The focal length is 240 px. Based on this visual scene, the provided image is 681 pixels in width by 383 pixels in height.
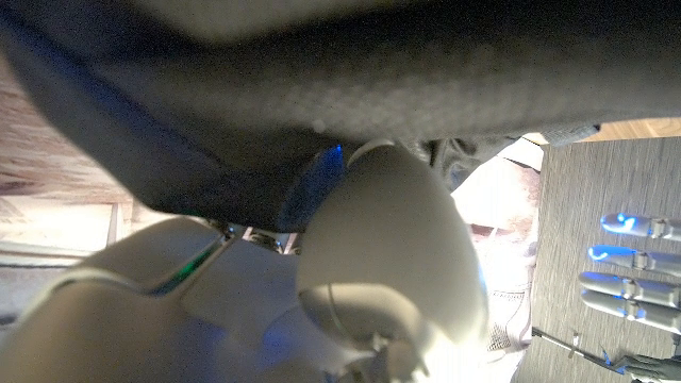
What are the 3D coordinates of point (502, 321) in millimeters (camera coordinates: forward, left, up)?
(775, -548, -378)

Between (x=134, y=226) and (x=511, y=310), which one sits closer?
(x=134, y=226)

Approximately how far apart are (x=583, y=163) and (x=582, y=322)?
2.857ft

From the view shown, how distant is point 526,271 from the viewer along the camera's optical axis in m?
0.760

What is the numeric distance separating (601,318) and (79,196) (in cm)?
215.2

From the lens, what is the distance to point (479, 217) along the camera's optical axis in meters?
0.611

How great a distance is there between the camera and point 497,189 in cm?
60.5

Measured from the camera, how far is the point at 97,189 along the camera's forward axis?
254mm

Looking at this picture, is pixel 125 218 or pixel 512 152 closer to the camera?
pixel 125 218

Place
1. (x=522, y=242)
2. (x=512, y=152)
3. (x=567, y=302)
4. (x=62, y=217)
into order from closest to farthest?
(x=62, y=217)
(x=512, y=152)
(x=522, y=242)
(x=567, y=302)

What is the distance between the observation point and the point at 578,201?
1427 mm

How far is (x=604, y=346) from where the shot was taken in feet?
4.279

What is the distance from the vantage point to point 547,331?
151.7cm

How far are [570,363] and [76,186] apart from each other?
2.242 m

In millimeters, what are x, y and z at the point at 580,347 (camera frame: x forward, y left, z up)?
(1383, -1432, -812)

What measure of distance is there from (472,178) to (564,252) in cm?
147.8

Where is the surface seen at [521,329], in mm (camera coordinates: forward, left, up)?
(815, -643, -421)

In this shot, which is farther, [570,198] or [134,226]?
[570,198]

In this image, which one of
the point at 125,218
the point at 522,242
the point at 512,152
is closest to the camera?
the point at 125,218

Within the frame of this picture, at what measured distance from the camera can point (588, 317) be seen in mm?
1365

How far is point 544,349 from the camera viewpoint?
1519 mm

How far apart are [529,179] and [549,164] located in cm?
125.6

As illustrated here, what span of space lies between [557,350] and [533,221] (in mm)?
1334
